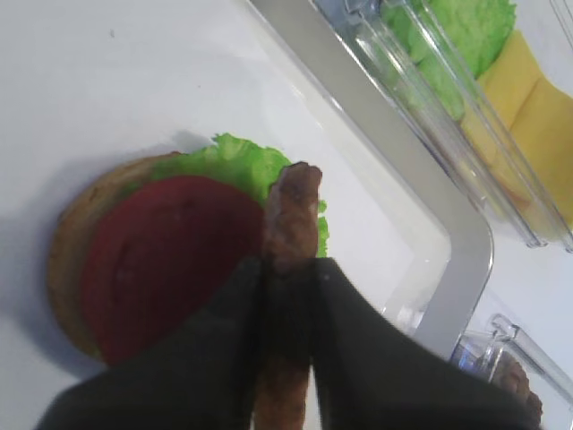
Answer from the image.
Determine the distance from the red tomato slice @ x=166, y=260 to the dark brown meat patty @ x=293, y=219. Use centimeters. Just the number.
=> 6.8
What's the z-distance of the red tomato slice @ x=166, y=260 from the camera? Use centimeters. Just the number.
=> 16.2
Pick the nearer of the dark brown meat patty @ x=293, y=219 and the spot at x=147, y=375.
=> spot at x=147, y=375
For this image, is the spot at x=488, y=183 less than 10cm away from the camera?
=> No
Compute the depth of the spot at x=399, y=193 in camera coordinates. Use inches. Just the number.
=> 10.7
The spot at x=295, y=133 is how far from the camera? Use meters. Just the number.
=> 0.229
